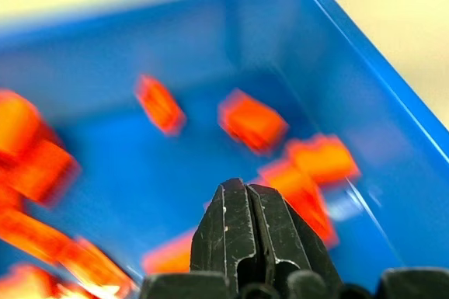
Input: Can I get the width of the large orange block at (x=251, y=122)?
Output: My estimate is 2.5 cm.
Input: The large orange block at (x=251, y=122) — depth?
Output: Around 17.6 cm.
